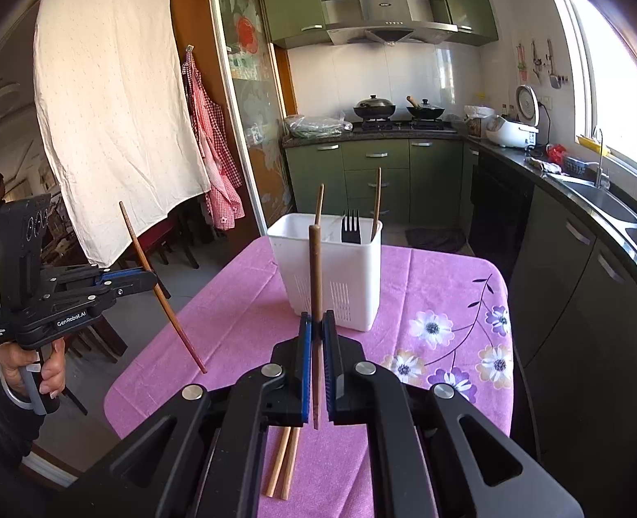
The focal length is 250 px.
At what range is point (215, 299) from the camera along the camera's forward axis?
18.57 inches

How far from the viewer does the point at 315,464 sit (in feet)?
0.689

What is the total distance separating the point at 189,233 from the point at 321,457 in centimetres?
244.3

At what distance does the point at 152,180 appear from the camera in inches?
35.48

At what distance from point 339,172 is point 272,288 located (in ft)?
4.663

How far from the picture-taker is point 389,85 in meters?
1.684

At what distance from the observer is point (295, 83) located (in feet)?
5.891

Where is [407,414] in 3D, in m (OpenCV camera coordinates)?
(0.026, 0.044, 0.059)

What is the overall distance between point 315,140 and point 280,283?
4.647 feet

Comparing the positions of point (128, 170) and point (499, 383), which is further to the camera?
point (128, 170)

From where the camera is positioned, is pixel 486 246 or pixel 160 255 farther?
pixel 160 255

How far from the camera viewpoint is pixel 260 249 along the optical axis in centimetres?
60.7

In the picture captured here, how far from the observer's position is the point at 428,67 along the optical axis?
151.4 cm

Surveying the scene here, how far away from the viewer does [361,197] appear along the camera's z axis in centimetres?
179.5

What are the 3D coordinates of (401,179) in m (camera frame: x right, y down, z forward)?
(0.585, -0.557, 1.651)

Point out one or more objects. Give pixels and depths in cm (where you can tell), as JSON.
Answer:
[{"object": "black fork", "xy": [351, 228], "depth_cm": 32.1}, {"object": "pink flowered tablecloth", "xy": [241, 318], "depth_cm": 42.0}, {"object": "white slotted utensil holder", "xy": [329, 273], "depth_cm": 31.3}, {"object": "dark brown chopstick", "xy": [170, 313]}, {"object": "white cloth", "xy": [114, 113]}, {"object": "checked apron", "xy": [213, 154], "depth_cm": 110.1}]

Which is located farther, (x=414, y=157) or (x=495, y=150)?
(x=414, y=157)

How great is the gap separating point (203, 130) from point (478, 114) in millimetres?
1608
